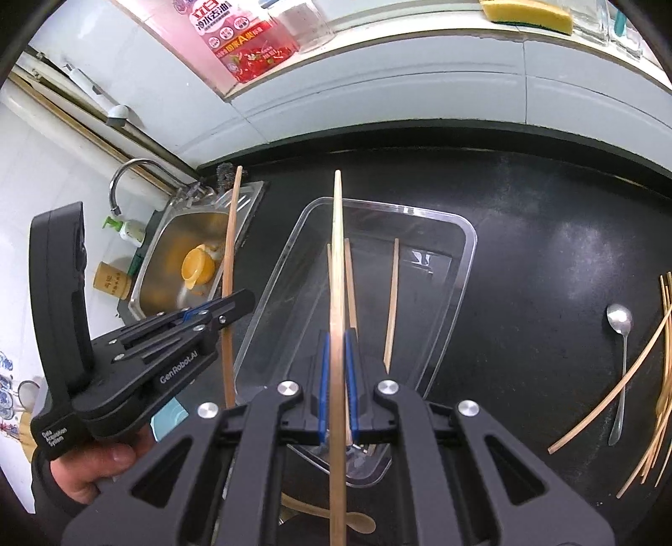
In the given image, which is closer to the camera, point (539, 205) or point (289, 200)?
point (539, 205)

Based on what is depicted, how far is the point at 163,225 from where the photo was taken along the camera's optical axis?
0.682 metres

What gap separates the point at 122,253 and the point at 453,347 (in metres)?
1.065

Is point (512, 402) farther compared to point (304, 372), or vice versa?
point (512, 402)

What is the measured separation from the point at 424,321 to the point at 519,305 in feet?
0.335

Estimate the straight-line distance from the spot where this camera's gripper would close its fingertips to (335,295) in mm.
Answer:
27

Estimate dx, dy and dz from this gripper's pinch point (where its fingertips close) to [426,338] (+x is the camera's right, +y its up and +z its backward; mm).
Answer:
(88, -26, -113)

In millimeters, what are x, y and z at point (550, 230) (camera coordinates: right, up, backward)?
(237, 50, -211)

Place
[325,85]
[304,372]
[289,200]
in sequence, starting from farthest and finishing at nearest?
[289,200] > [325,85] > [304,372]

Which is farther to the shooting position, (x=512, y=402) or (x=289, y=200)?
(x=289, y=200)

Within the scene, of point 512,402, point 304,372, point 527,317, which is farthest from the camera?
point 527,317

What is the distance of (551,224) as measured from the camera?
211 mm

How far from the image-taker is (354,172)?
36.9cm

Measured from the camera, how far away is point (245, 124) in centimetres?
40.9

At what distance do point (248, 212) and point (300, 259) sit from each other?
192 millimetres

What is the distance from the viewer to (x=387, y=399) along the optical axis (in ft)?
0.228

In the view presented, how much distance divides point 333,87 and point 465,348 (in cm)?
36.1

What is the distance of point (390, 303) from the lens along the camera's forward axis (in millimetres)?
270

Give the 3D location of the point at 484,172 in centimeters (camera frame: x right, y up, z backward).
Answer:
(18.8, 13.1, -27.0)

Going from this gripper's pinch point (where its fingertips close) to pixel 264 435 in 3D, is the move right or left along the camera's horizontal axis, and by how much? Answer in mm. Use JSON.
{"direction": "left", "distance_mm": 19}

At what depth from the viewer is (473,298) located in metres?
0.235

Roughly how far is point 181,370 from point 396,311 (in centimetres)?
21.3

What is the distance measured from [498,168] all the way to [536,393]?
0.267 m

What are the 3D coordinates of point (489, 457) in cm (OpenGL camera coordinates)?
(3.6, -4.3, -4.2)

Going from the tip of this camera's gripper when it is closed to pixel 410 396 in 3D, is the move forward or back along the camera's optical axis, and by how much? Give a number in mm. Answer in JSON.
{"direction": "back", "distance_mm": 60}

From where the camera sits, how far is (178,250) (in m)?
0.710

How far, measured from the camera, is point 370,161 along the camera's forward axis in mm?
362
